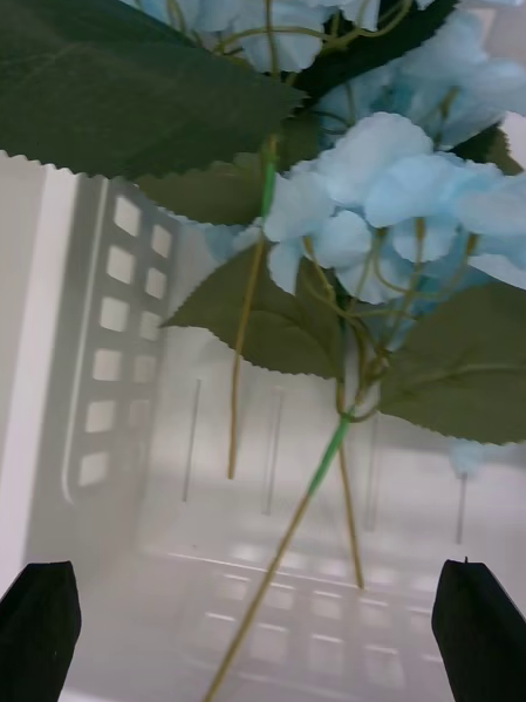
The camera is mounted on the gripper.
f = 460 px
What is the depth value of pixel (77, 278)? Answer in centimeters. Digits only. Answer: 20.0
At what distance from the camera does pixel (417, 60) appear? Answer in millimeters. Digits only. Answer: 189
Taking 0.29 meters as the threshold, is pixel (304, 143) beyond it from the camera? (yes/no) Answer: No.
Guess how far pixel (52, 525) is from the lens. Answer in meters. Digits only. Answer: 0.198
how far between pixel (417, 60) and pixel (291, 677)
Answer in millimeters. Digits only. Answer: 258
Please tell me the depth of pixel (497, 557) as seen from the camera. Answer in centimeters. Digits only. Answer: 25.3
